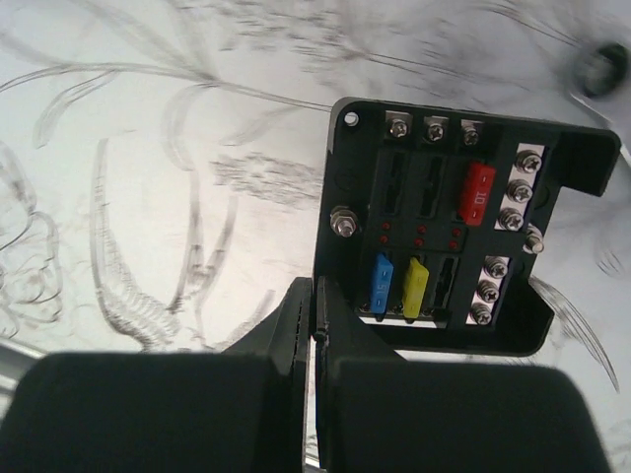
Seen from the camera, pixel [79, 262] lies at a depth of 24.3cm.
The range from the camera to pixel [263, 185] is 22.2cm.
From the lens, pixel [51, 287] is about 24.9cm away.
The z-distance from the camera to pixel [146, 283] is 24.5cm.
The estimated distance from pixel [263, 185] to pixel [51, 287] is 15.7cm.
